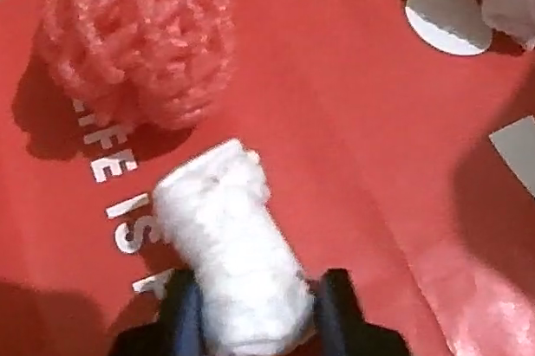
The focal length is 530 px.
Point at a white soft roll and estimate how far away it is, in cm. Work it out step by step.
Pixel: (211, 204)
Endpoints: (194, 271), (283, 236)
Span in pixels = √((283 − 194)² + (271 − 236)²) = 96 px
Actual span ≈ 2.2 cm
Depth = focal length × actual span / span in pixels = 530 × 2.2 / 96 = 12.1 cm
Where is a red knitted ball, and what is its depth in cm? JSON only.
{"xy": [133, 35], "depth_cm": 10.5}
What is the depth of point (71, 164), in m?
0.15
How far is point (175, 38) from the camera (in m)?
0.11
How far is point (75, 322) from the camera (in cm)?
12.9
